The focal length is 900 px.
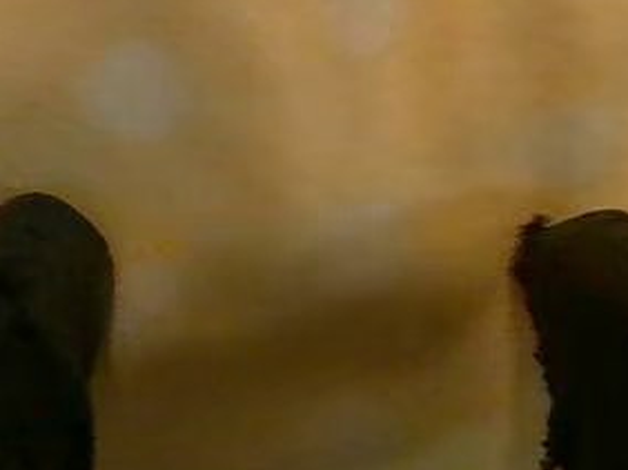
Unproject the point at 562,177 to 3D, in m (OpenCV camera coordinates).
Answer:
(0.028, -0.007, 0.105)

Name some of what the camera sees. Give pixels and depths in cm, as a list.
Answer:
- blanket (292, 304): 10.1 cm

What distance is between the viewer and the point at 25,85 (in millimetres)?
96

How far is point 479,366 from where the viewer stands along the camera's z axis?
11.0cm

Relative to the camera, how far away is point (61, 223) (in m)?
0.093

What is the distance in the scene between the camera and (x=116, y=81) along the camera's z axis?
0.096m

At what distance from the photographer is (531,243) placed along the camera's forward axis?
0.334 feet

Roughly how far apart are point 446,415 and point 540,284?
0.071 feet

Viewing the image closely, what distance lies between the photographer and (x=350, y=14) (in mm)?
96

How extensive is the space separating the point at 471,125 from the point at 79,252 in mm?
44

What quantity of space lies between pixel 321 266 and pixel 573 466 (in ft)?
0.105

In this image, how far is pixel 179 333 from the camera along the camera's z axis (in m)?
0.103

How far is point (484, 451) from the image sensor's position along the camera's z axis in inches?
4.37

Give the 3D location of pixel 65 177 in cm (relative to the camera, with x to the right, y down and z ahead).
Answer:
(-2.8, -0.7, 10.0)

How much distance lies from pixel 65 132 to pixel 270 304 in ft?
0.097
